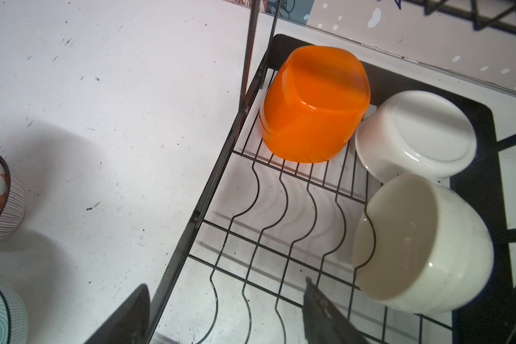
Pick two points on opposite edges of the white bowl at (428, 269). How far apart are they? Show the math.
Real size ≈ 9.4 cm
Opposite edges: (398, 309), (450, 189)
Size in pixels = √((450 - 398)² + (309 - 189)²) = 131 px
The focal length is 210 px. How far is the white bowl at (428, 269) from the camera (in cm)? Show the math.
Distance from the camera = focal length · real size / size in pixels = 210 · 9.4 / 131 = 15.1 cm
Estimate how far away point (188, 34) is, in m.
0.36
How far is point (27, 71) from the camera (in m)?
0.32
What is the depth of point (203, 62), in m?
0.34
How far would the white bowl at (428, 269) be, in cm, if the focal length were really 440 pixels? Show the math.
Distance from the camera = focal length · real size / size in pixels = 440 · 9.4 / 131 = 31.6 cm
